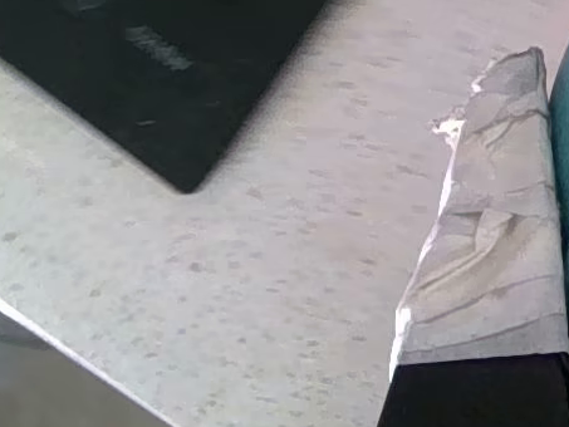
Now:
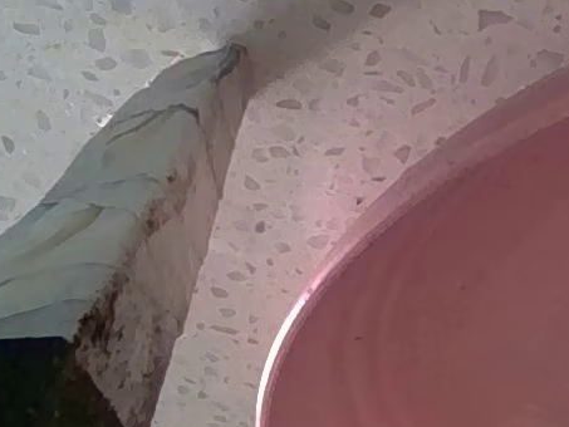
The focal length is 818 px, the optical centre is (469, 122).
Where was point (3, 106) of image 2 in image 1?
out of view
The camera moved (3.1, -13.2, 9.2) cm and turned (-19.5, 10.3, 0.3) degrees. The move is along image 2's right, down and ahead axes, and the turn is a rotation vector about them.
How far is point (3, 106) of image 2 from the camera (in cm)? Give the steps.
Same point in image 1: out of view, so can't triangulate
Depth by eye ≈ 14.6 cm
